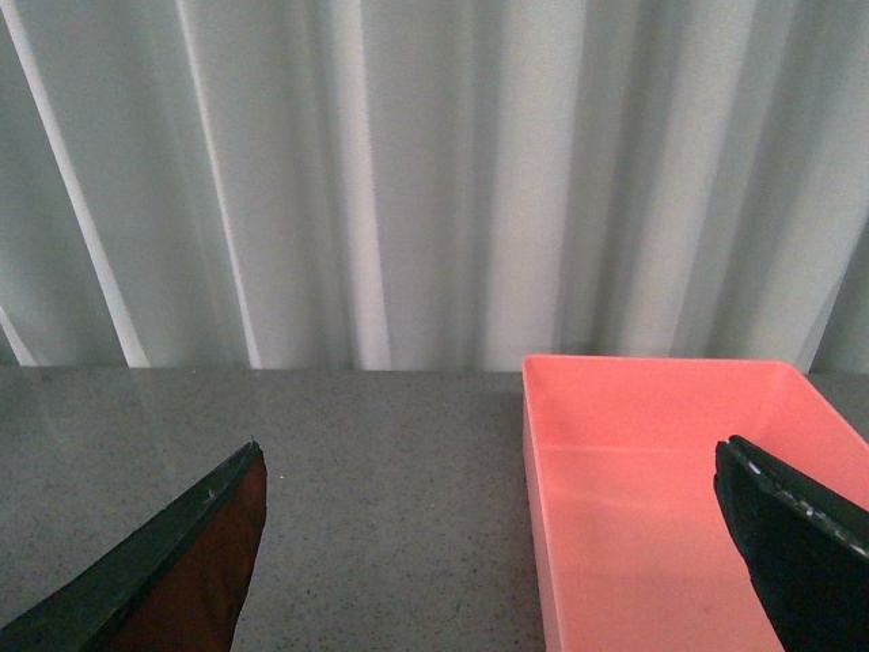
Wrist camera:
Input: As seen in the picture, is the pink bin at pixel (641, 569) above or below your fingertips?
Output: below
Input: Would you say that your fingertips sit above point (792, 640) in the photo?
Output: yes
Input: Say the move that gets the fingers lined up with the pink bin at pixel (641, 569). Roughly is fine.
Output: right 0.15 meters and down 0.30 meters
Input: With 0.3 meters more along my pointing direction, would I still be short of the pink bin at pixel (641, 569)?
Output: no
